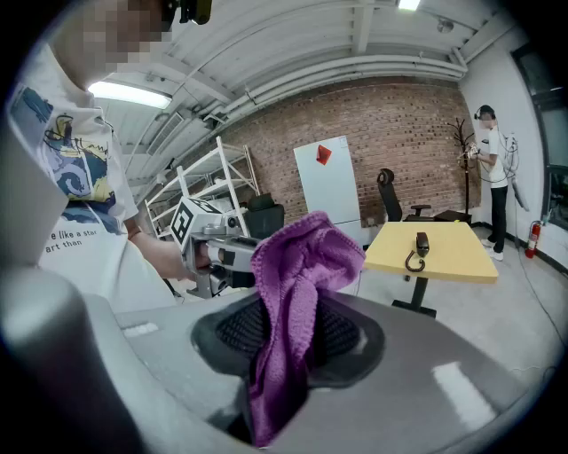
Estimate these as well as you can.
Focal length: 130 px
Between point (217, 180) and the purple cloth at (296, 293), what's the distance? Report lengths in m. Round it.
1.9 m

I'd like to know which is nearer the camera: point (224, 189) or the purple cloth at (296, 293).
the purple cloth at (296, 293)

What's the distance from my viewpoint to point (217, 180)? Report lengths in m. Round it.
1.6 m

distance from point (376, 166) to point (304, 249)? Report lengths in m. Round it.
2.0 m

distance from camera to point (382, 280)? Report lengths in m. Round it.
1.2 m

